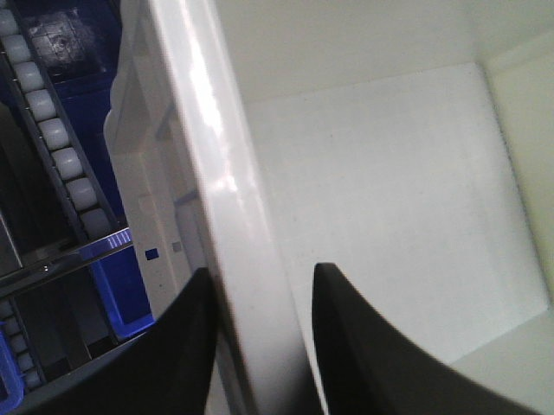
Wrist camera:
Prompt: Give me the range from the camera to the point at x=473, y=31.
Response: 319 mm

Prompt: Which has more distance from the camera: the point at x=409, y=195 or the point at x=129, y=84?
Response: the point at x=409, y=195

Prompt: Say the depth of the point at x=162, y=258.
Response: 246 mm

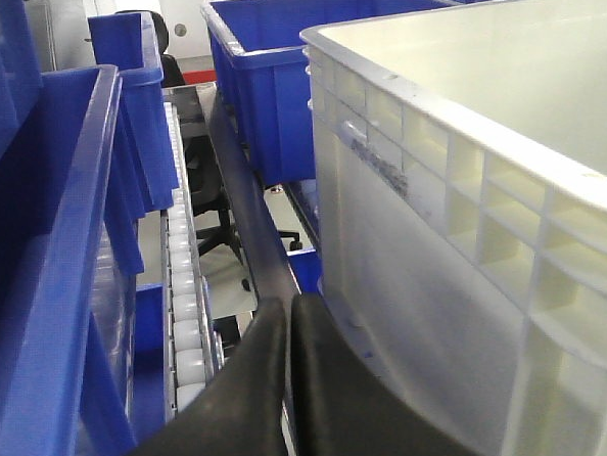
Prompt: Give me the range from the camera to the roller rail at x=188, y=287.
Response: 490 mm

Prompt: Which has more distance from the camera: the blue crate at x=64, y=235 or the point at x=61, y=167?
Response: the point at x=61, y=167

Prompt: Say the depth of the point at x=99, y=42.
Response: 863 mm

